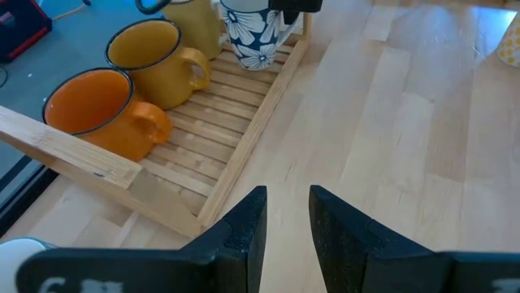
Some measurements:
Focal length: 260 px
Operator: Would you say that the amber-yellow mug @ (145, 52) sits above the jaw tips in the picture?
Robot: yes
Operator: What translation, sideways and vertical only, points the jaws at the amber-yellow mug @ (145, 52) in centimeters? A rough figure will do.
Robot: left: 19 / up: 6
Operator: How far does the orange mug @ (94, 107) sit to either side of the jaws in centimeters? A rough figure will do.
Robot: left: 24
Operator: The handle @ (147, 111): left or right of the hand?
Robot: left
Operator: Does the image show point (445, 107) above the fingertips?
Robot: yes
